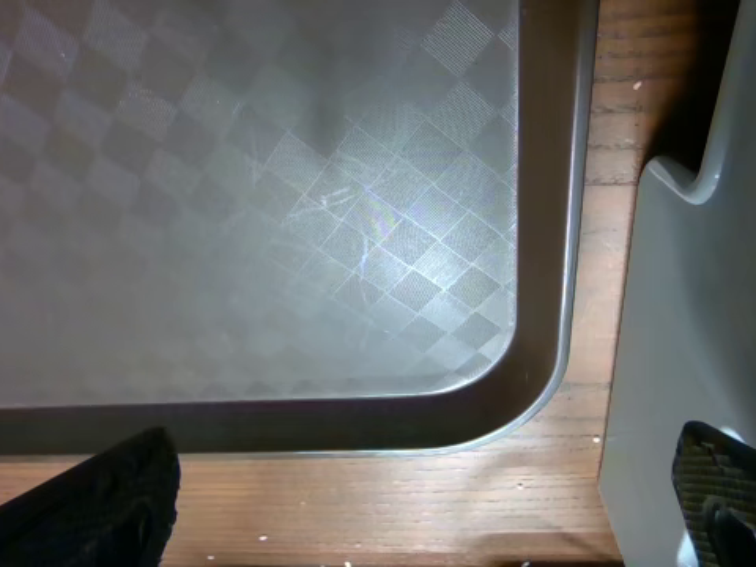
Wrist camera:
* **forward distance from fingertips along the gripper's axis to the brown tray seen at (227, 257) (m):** 0.068
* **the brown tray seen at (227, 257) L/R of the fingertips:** left
